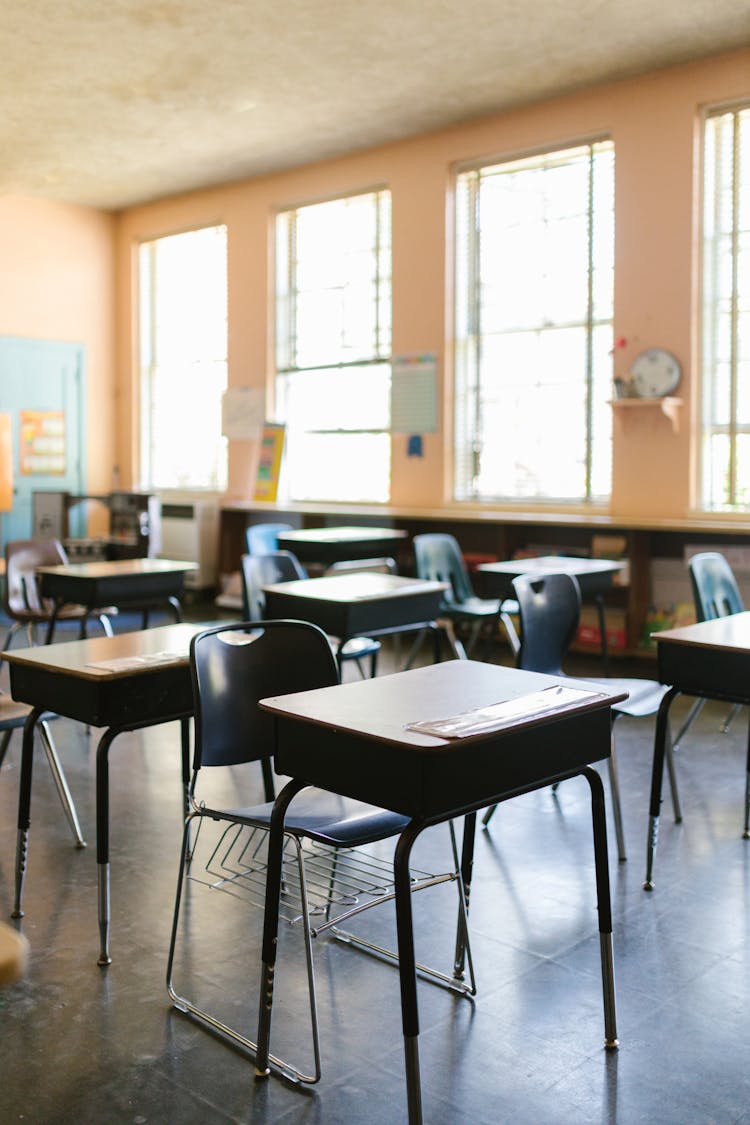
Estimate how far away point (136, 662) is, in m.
2.92
